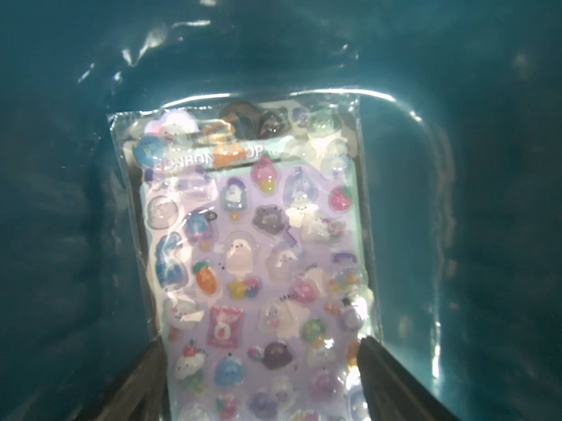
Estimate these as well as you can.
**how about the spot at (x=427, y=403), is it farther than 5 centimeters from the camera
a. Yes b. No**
a

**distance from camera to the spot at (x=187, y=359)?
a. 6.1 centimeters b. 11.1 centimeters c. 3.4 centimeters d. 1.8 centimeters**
b

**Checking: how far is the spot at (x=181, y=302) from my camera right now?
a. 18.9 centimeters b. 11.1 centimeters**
b

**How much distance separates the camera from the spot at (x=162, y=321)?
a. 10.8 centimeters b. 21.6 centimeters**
a

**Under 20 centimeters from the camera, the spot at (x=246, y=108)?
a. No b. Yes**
b

